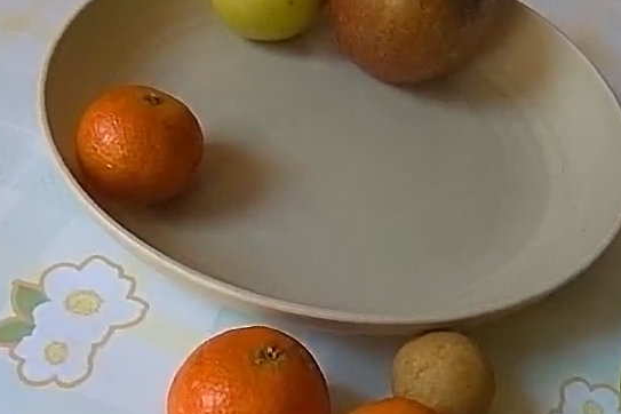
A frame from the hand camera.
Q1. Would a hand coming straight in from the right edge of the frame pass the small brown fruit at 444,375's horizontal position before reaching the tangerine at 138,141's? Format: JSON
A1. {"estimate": "yes"}

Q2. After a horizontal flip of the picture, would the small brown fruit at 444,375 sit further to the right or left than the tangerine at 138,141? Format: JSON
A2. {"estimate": "left"}

